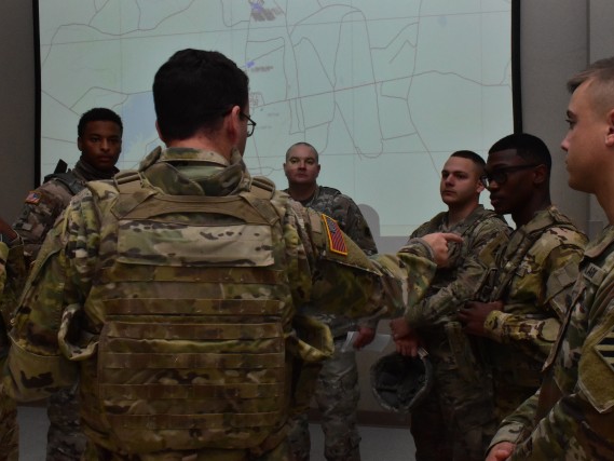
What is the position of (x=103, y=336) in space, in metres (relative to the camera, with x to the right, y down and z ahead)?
(-0.40, 0.21, 1.40)

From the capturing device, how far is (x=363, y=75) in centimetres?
405

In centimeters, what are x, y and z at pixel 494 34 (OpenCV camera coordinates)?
(100, -105, 382)

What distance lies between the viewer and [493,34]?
12.5 feet

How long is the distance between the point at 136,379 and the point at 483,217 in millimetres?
1955

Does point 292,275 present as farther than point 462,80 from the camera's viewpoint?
No

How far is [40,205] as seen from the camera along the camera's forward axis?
3175 mm

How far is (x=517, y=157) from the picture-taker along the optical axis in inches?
101

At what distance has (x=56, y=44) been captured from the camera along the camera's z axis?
4581mm

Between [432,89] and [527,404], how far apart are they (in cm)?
273

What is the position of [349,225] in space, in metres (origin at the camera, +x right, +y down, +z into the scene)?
(0.22, -0.03, 3.65)

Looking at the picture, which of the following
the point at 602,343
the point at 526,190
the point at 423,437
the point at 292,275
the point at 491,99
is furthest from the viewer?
the point at 491,99

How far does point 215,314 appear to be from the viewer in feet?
4.62

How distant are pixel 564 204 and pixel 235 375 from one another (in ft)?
9.23

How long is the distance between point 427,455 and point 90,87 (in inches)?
119

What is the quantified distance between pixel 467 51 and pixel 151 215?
2.88 meters

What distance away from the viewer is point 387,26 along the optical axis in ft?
13.2

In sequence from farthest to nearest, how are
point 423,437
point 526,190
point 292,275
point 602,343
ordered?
1. point 423,437
2. point 526,190
3. point 292,275
4. point 602,343

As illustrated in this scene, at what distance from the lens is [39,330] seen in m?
1.46

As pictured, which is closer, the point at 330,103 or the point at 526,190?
the point at 526,190

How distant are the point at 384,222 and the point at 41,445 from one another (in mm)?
2257

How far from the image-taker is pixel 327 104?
13.5 ft

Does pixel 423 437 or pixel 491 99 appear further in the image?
pixel 491 99
